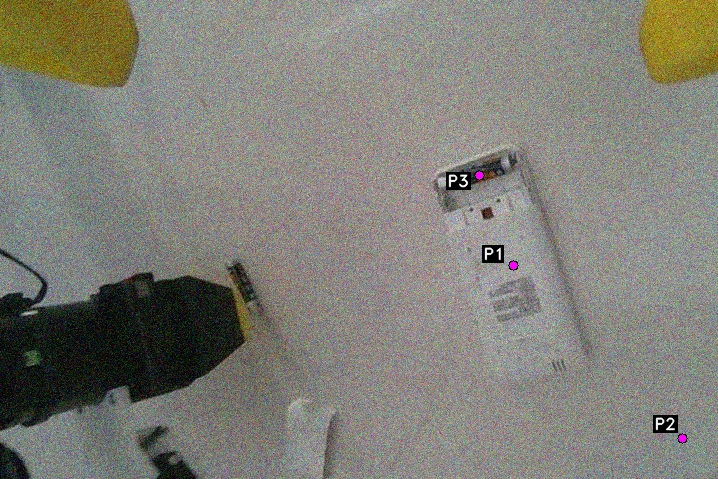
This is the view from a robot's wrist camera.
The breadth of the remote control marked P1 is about 52 mm.
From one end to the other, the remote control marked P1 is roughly 128 mm.
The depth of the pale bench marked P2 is 268 mm.
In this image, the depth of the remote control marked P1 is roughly 274 mm.
